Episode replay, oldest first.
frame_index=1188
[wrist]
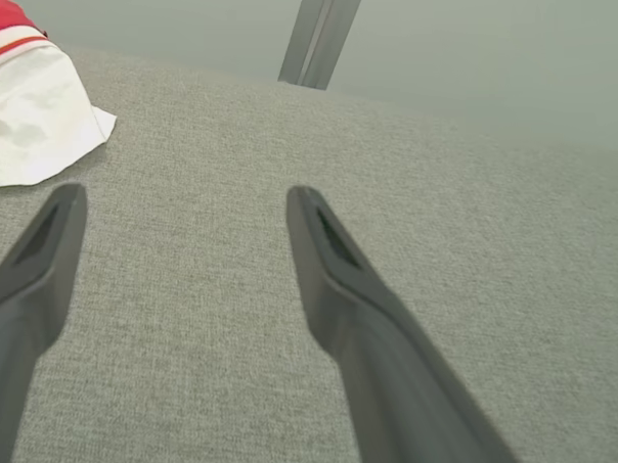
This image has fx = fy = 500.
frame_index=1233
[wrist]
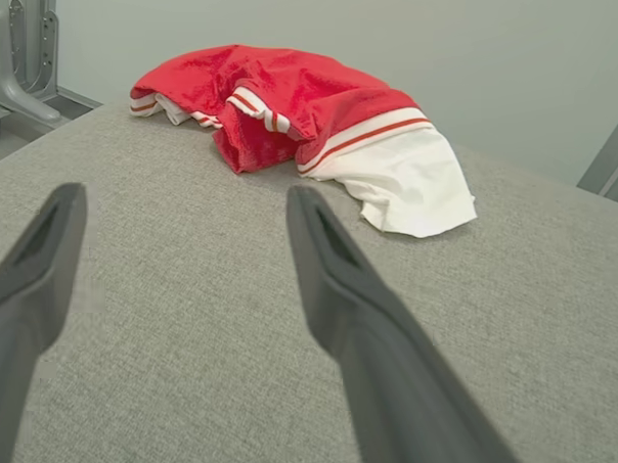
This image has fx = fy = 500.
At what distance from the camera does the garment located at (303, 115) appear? 358 mm.
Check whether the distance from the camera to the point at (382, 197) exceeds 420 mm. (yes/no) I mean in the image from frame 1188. No.
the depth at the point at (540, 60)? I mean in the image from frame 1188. 820 mm, roughly.
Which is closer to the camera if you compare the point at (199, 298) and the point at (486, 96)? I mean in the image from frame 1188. The point at (199, 298) is closer to the camera.
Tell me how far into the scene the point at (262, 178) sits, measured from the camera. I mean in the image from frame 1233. Estimated at 369 mm.
